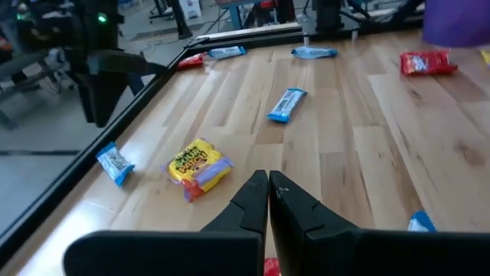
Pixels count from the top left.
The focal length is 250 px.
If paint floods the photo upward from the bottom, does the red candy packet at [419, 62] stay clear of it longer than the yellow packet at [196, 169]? yes
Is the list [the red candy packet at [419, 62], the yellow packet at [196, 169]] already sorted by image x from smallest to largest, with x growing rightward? no
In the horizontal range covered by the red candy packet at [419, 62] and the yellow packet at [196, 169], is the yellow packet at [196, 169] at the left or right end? left
